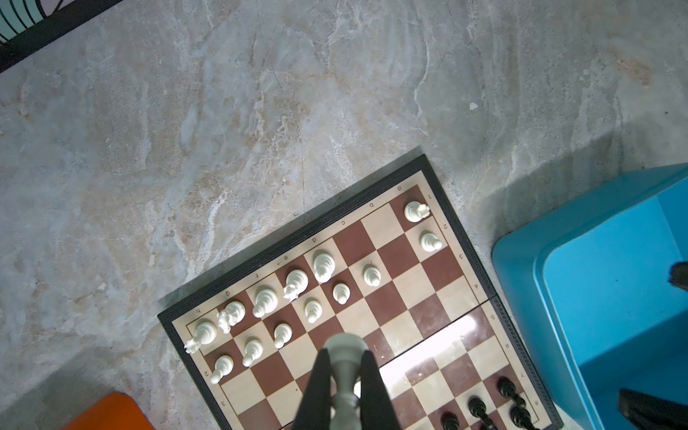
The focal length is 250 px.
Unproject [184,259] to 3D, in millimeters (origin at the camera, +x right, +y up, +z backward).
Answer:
(-158, -42, -245)

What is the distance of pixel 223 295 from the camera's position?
231mm

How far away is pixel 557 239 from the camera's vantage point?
0.204 meters

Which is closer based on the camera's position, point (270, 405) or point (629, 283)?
point (270, 405)

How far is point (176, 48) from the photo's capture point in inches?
9.57

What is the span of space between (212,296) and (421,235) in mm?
204

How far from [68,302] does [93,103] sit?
184 millimetres

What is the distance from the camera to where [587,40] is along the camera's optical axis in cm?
26.0

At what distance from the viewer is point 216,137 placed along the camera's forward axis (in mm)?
245

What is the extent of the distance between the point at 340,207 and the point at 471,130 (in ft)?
0.500

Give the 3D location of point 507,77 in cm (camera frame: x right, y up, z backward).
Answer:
(16.6, 13.1, -25.7)

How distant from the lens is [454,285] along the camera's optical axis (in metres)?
0.240

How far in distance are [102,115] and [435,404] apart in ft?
1.365

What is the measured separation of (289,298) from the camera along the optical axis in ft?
0.764

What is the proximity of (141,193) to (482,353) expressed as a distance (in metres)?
0.365

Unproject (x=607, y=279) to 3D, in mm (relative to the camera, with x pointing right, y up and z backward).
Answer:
(274, -63, -260)

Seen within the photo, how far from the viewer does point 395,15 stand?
0.825ft

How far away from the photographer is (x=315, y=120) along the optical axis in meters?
0.249

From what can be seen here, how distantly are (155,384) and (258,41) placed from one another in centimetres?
33.5

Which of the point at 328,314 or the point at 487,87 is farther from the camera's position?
the point at 487,87
